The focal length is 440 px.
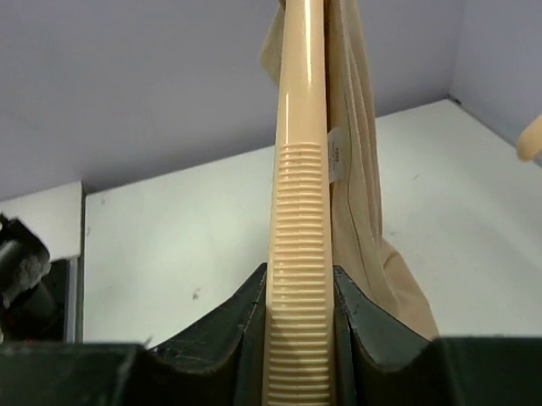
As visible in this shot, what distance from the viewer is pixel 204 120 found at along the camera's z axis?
0.77 m

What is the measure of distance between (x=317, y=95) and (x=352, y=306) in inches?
2.34

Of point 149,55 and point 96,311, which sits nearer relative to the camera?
point 96,311

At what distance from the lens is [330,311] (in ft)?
0.34

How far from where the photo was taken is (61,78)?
65.7 centimetres

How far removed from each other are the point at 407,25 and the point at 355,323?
31.38 inches

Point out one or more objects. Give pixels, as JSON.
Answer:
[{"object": "t-shirt", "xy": [361, 170]}]

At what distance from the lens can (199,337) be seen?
8.5cm

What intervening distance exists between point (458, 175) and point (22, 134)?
67.9 centimetres

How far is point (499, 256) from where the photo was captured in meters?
0.54

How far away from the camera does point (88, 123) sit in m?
0.71

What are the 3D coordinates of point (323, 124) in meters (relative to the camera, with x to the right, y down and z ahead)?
(0.015, -0.022, 0.122)

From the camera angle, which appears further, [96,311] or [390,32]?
[390,32]

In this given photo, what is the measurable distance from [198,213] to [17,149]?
0.30m

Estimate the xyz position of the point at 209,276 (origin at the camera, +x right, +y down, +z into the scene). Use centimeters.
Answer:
(-8.0, 9.6, 57.4)

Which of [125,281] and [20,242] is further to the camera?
[125,281]

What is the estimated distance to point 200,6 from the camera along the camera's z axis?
0.65 meters

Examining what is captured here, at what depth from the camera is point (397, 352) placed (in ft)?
0.23
